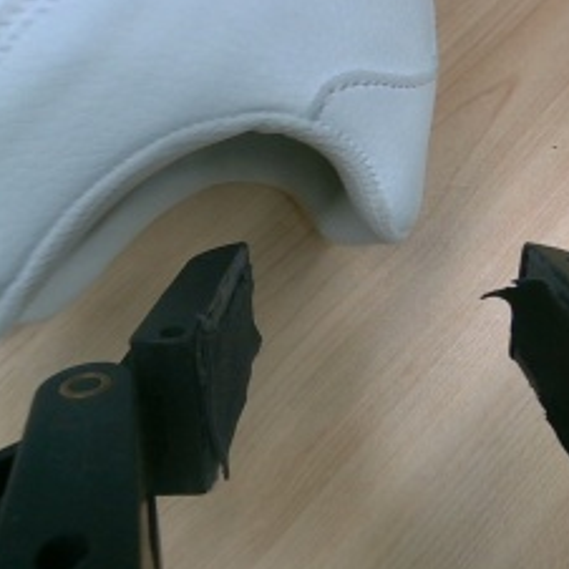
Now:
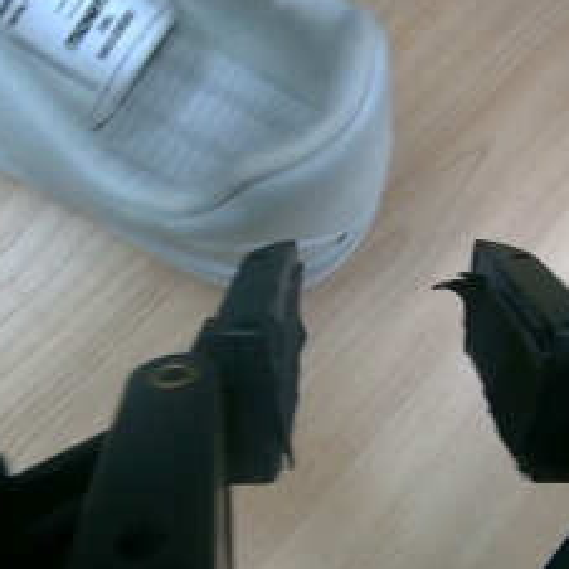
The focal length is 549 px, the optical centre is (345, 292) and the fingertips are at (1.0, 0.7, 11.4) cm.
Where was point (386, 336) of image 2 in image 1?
[385, 313]
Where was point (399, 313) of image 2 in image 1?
[401, 286]
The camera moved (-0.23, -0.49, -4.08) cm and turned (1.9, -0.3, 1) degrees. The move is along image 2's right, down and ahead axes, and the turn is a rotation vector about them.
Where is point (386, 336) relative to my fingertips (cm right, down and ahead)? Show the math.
Same point in image 1: (385, 313)
Lens distortion: small
With the camera's turn undone = (385, 313) rotated by (-1.9, 0.3, -1) degrees = (388, 331)
Parallax in y = 331 − 336 = -5 px, too small to triangulate
Depth ≈ 20.9 cm
Right of the camera = (x − centre x) × depth ÷ focal length = (386 − 345) × 20.9 ÷ 549 = 1.6 cm
Down from the camera = (y − centre y) × depth ÷ focal length = (336 − 292) × 20.9 ÷ 549 = 1.7 cm
Offset = (right, down, depth) − fingertips = (1.6, 1.7, 20.9) − (1.0, 0.7, 11.4) = (0.6, 1.0, 9.5) cm
Is that point where the fingertips would close? no
